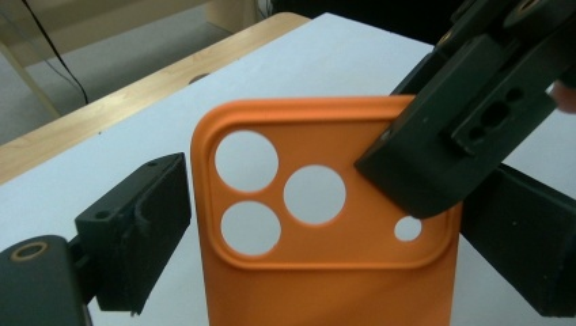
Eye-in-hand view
range to the surface at x=434, y=257 (millimetres): 72
dist the surface at x=324, y=307 to the surface at x=434, y=257 (millimetres): 31
farther from viewpoint the surface at x=109, y=41 vs the surface at x=16, y=250: surface at x=109, y=41
measured depth of the surface at x=340, y=300 (millimetres): 77
farther one between the surface at x=37, y=46 and the surface at x=158, y=112: surface at x=37, y=46
sensor-to-surface at x=324, y=307 distance (millimetres): 77
